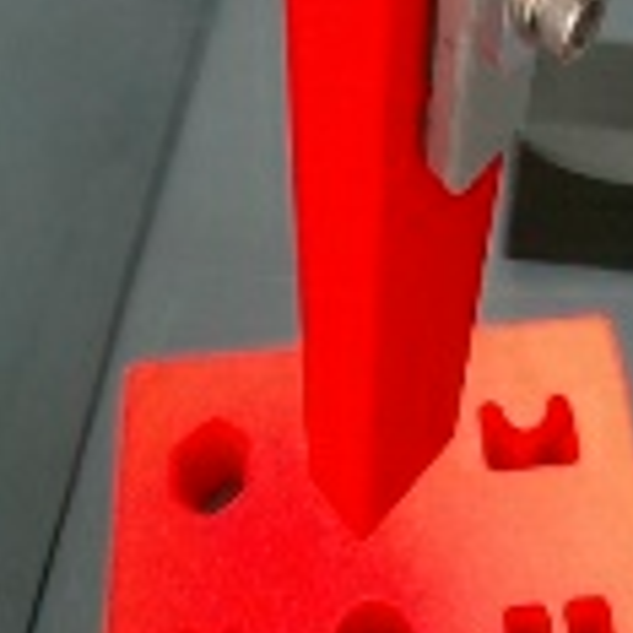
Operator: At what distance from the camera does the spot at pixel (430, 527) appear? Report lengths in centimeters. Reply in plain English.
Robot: From where the picture was taken, the spot at pixel (430, 527) is about 36.0 centimeters away.
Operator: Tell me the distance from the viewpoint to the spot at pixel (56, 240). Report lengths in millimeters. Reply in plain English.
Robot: From the lens, the spot at pixel (56, 240) is about 453 millimeters away.
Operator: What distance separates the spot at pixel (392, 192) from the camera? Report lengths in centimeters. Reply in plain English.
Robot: The range from the camera to the spot at pixel (392, 192) is 14.2 centimeters.
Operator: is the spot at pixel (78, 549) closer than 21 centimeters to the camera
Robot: No.
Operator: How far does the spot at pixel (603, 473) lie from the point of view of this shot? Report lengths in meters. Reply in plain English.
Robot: The estimated depth of the spot at pixel (603, 473) from the camera is 0.365 meters.
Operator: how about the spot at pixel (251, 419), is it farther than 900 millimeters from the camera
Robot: No.
